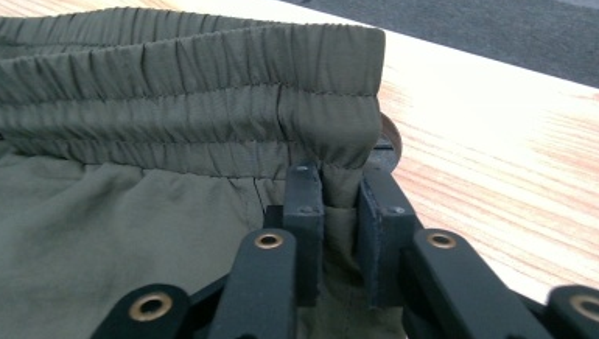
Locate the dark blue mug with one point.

No dark blue mug in view

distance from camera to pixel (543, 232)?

14.8 centimetres

